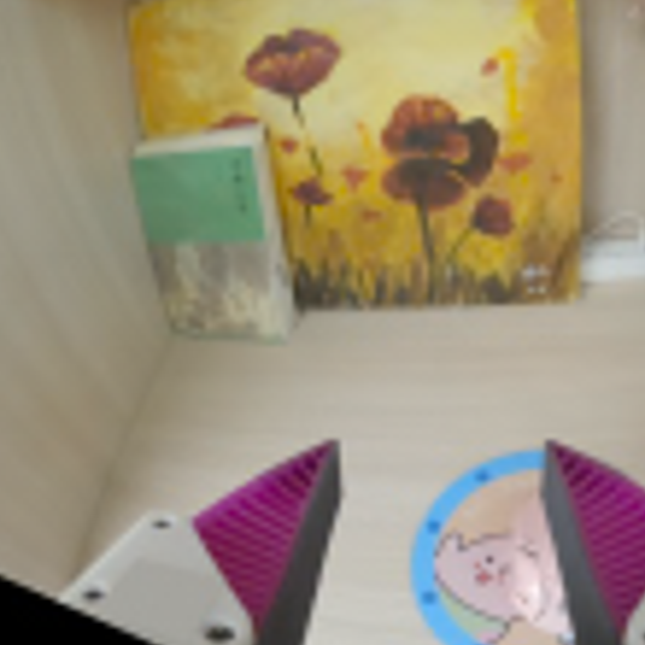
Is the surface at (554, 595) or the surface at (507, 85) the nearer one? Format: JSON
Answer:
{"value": "surface at (554, 595)"}
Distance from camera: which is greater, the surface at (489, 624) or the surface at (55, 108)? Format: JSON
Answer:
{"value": "surface at (55, 108)"}
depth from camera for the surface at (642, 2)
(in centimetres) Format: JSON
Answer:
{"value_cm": 34.7}
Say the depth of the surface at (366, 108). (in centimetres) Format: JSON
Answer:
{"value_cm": 48.5}
